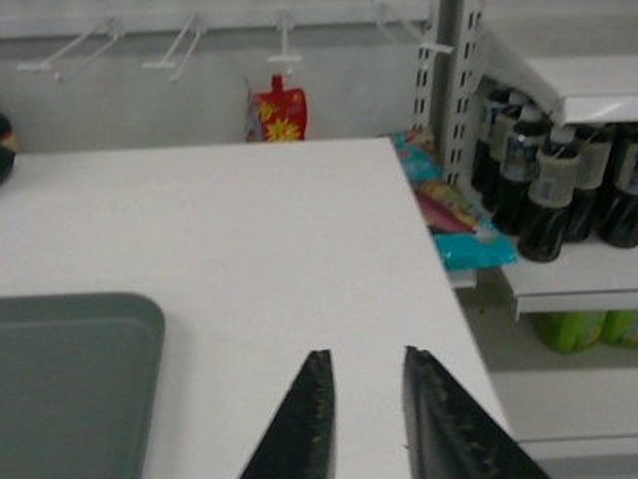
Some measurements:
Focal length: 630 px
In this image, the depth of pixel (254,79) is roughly one hundred three centimetres.
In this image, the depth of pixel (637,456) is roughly one hundred three centimetres.
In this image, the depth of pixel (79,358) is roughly thirty-seven centimetres.
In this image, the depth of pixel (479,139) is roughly one hundred nine centimetres.
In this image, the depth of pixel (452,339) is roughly thirty-nine centimetres.
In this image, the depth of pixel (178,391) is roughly thirty-five centimetres.
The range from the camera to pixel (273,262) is forty-five centimetres.
